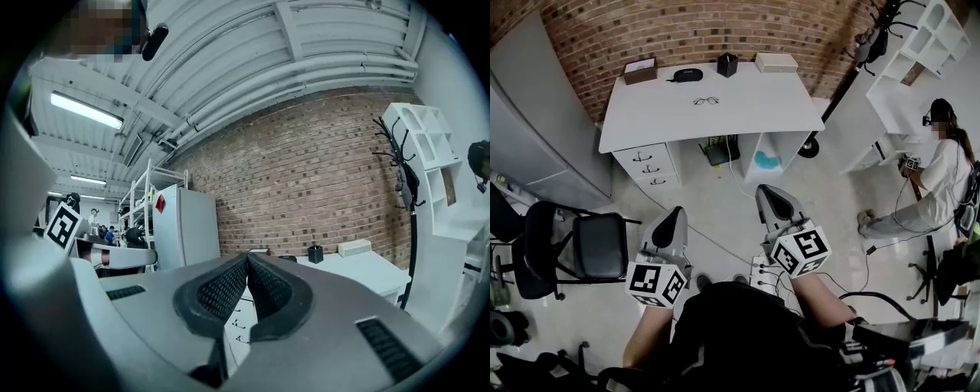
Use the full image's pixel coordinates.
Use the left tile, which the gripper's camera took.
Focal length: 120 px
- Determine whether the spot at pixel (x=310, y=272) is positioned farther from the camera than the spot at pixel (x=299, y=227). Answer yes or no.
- No.
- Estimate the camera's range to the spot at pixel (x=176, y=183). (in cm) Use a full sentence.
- The camera sees the spot at pixel (x=176, y=183) at a depth of 177.2 cm.
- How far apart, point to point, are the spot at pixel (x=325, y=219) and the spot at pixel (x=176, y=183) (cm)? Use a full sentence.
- The Euclidean distance from the spot at pixel (x=325, y=219) to the spot at pixel (x=176, y=183) measures 214.1 cm.
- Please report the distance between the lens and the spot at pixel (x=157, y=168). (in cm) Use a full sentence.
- The estimated depth of the spot at pixel (x=157, y=168) from the camera is 131.5 cm.
